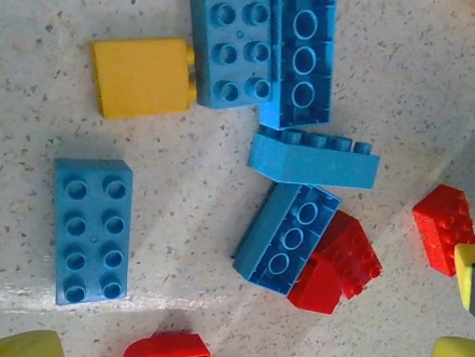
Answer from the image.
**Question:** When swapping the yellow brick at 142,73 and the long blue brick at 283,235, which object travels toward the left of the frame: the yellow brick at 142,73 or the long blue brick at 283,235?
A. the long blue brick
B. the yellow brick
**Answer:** A. the long blue brick

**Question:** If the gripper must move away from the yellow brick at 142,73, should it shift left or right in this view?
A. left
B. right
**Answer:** B. right

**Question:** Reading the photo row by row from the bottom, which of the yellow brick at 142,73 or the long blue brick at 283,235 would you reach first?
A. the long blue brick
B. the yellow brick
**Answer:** A. the long blue brick

